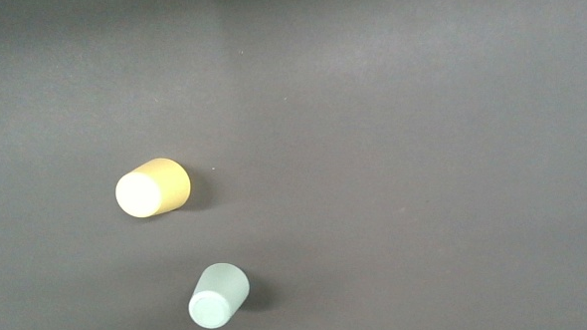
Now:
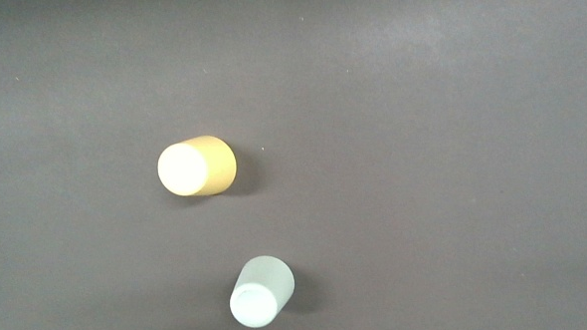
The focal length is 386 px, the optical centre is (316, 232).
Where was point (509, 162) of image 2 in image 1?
[432, 174]
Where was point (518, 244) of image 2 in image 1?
[443, 245]
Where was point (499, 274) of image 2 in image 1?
[428, 271]
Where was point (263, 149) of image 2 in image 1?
[213, 168]
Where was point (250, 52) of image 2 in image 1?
[196, 82]
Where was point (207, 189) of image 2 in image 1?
[162, 209]
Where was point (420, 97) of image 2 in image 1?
[351, 120]
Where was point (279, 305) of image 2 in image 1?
[234, 308]
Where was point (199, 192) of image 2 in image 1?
[155, 213]
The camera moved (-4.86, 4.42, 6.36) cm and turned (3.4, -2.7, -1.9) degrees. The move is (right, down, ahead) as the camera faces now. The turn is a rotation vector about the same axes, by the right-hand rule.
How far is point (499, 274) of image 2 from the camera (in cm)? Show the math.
In image 1: (428, 271)
Lens distortion: small
Corrected for the turn = (428, 271) rotated by (-3.4, 2.7, 1.9) degrees = (447, 299)
Shift in x = 447 - 499 = -52 px
Pixels from centre = 447 - 316 = 131 px
Depth = (focal length * move right - pixels from centre * move ahead) / shift = (386 * (-4.86) - 131 * 6.36) / (-52) = (-1875.96 - 833.16) / (-52) = -2709.12 / (-52) = 52.1 cm
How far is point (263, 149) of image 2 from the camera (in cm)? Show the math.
In image 1: (213, 168)
Lens distortion: small
Corrected for the turn = (213, 168) rotated by (-3.4, 2.7, 1.9) degrees = (235, 189)
Shift in y = 189 - 149 = 40 px
Pixels from centre = 189 - 232 = -43 px
Depth = (focal length * move down - pixels from centre * move ahead) / shift = (386 * 4.42 - (-43) * 6.36) / 40 = (1706.12 - (-273.48)) / 40 = 1979.6 / 40 = 49.5 cm
